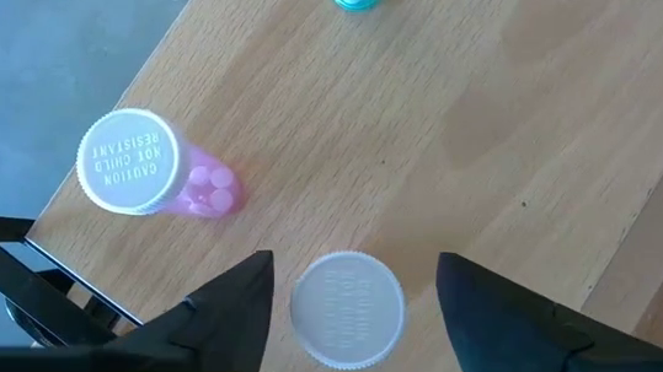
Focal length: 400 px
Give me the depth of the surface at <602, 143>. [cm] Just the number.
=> 15.0
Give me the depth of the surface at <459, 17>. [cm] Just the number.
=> 16.0
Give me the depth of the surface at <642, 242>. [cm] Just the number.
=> 28.3
